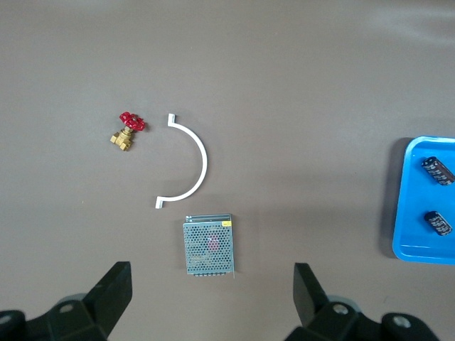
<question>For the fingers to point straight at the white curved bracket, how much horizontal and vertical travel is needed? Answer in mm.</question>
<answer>108 mm to the left and 135 mm up</answer>
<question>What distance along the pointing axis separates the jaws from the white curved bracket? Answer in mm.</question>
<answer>about 406 mm</answer>
